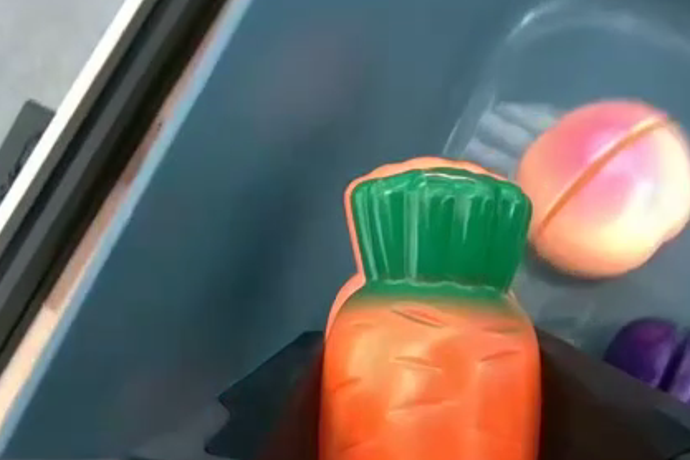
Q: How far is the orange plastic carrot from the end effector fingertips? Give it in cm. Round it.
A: 3
